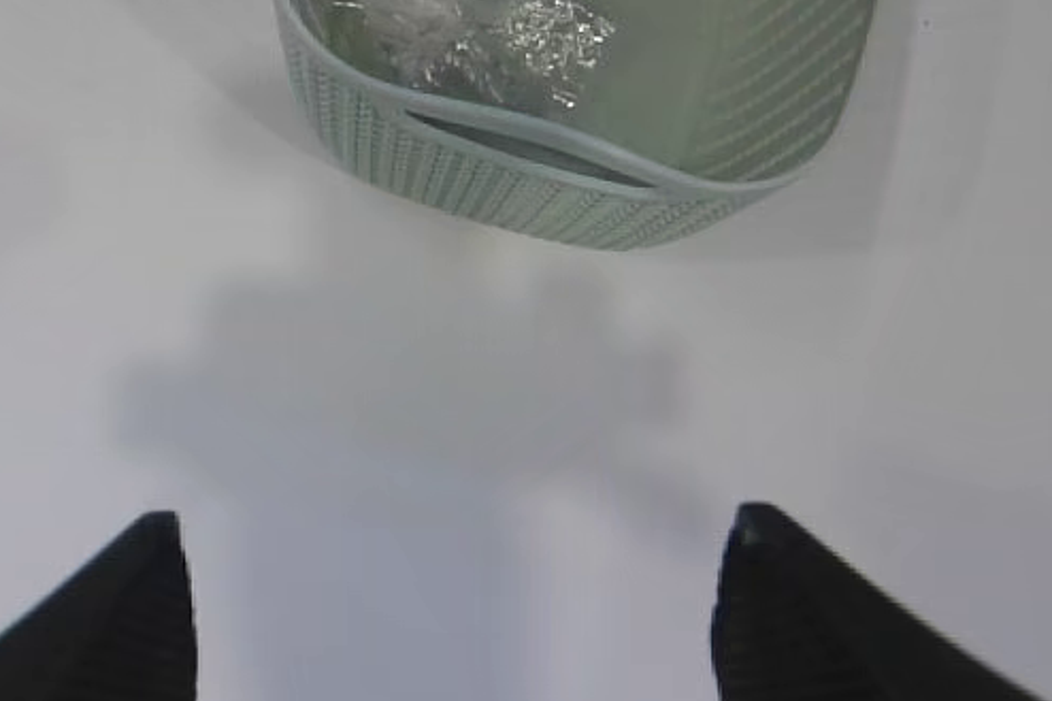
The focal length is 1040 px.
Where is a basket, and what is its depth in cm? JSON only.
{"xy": [480, 190], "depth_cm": 28.7}
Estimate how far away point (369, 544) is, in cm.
30.3
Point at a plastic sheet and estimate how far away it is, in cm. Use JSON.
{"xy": [458, 20], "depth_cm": 32.1}
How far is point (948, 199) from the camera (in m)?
0.367
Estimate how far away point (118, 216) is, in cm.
31.6
